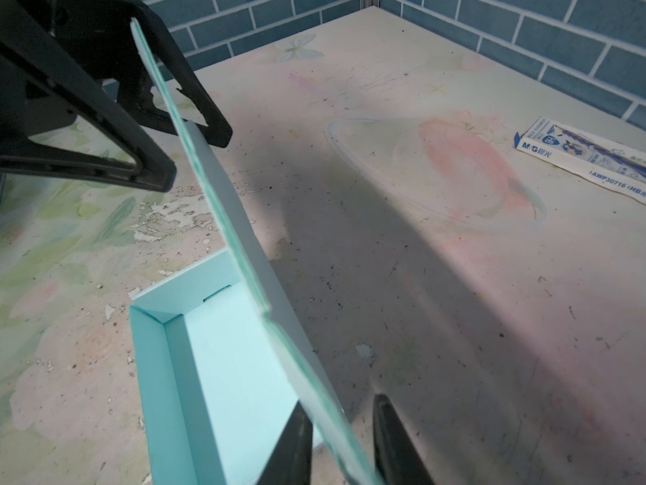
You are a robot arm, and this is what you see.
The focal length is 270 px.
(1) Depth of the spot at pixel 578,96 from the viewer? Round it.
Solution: 38 cm
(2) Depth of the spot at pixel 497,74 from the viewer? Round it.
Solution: 40 cm
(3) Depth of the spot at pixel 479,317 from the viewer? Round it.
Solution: 21 cm
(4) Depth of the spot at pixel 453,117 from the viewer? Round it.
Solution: 36 cm
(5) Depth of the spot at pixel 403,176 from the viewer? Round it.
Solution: 31 cm
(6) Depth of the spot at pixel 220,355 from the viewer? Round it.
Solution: 22 cm
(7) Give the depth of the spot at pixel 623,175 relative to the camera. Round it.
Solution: 25 cm
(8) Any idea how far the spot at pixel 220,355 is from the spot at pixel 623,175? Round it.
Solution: 40 cm
